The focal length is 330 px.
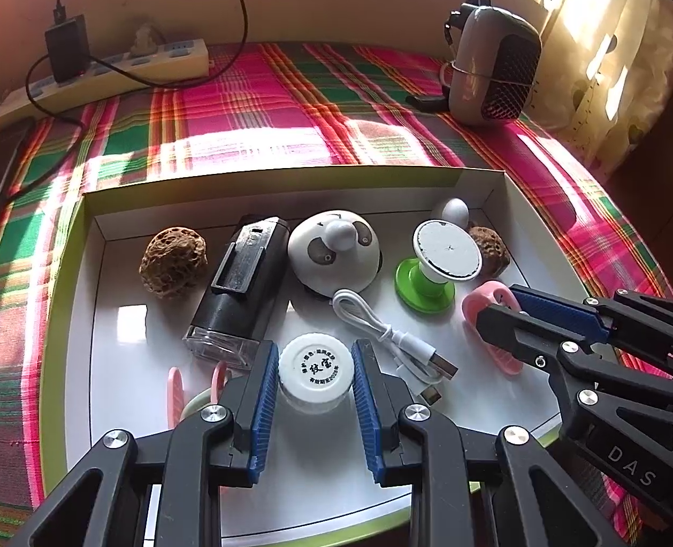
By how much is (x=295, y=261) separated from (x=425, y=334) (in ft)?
0.228

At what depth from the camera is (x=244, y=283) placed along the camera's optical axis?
0.397 feet

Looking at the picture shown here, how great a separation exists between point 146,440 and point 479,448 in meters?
0.085

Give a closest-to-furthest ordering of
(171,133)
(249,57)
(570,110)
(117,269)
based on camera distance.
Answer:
1. (117,269)
2. (171,133)
3. (249,57)
4. (570,110)

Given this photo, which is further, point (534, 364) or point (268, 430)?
point (534, 364)

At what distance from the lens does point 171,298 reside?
129mm

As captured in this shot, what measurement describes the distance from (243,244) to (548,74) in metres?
0.776

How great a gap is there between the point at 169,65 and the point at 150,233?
0.217 meters

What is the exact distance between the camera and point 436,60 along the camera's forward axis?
454 mm

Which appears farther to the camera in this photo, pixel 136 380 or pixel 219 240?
pixel 219 240

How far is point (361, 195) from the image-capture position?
173 mm

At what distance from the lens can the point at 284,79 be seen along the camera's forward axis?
29.2cm

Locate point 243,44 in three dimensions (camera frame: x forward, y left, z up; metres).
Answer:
(0.338, 0.115, 0.296)

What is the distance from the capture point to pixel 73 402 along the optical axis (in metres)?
0.085

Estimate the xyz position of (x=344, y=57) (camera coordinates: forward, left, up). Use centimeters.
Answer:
(37.0, -1.6, 28.6)

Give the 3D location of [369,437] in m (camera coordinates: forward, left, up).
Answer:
(0.080, -0.009, -0.043)

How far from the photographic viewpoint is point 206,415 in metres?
0.075

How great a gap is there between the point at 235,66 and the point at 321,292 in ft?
0.989

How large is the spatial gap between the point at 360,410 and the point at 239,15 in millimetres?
462

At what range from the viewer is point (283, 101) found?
25.7cm

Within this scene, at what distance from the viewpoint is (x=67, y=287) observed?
9.7 cm

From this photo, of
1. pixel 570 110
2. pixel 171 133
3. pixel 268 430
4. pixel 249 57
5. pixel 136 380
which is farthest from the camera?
pixel 570 110

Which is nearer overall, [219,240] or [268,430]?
[268,430]
